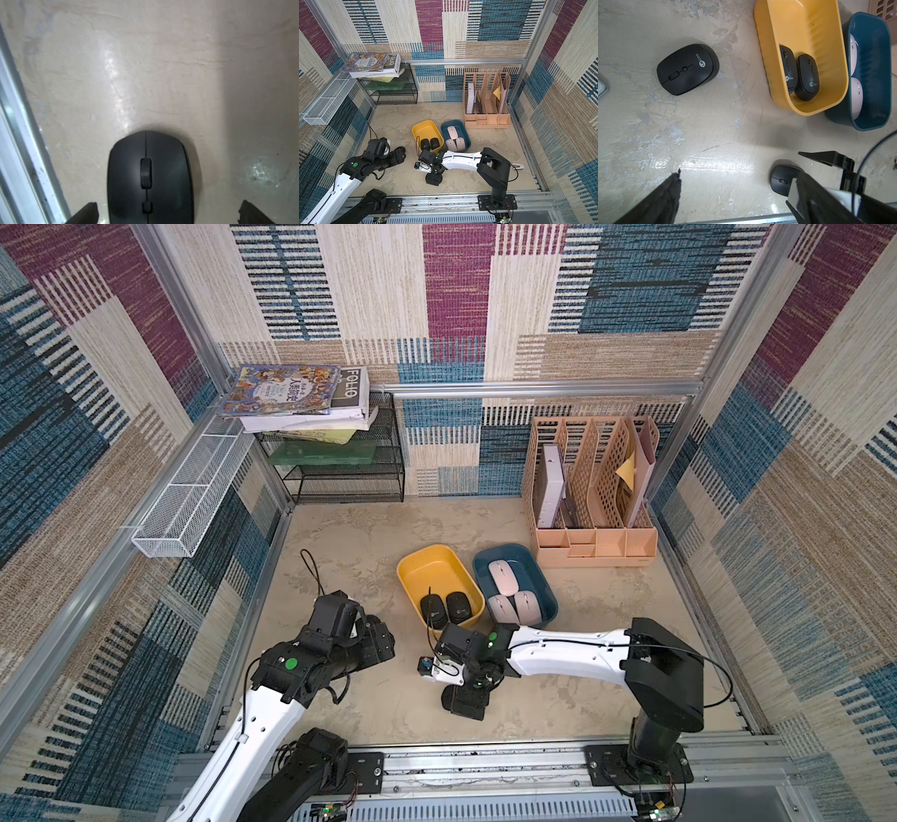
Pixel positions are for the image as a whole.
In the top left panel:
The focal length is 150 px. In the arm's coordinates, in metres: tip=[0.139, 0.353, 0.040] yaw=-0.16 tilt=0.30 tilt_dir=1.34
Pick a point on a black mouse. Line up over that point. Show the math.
Black mouse: pixel (149, 193)
Where the gripper would land: (169, 213)
Offset right in the picture ≈ -0.012 m
Offset up in the picture ≈ 0.012 m
Picture right, in the arm's axes = (cos(yaw), sin(yaw)) = (cos(-0.16), sin(-0.16)) = (0.987, -0.159)
Picture up, in the arm's axes = (-sin(yaw), cos(yaw)) = (0.159, 0.987)
Move = offset right × picture right + offset up × picture up = -0.012 × (0.987, -0.159) + 0.012 × (0.159, 0.987) = (-0.010, 0.014) m
Goal = tip + move = (0.139, 0.353) + (-0.010, 0.014) = (0.129, 0.367) m
Length of the move = √((-0.010)² + 0.014²) = 0.017 m
Lined up already (within 0.02 m)? 0.017 < 0.02, so yes
